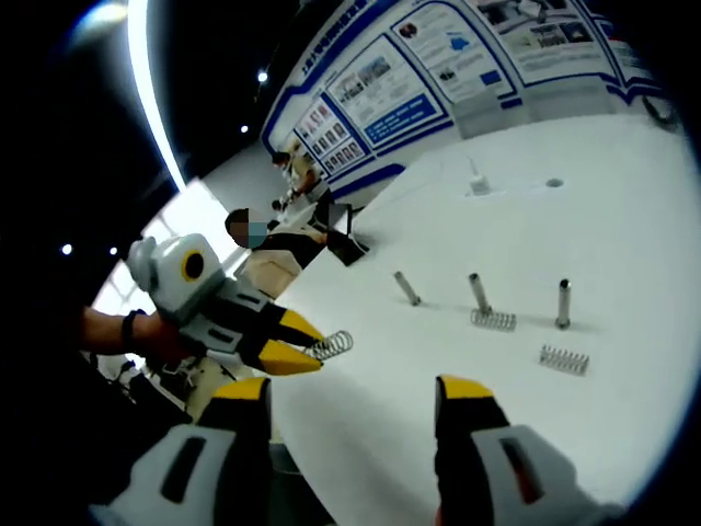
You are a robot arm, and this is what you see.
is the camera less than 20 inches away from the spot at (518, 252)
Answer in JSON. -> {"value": true}
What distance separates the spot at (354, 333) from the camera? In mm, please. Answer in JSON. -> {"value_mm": 353}
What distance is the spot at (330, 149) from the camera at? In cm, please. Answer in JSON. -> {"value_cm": 308.2}
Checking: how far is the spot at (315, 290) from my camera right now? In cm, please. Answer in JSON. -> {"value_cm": 57.0}
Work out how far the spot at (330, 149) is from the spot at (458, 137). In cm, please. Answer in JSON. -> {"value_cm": 194.9}
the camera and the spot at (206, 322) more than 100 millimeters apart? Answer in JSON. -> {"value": true}
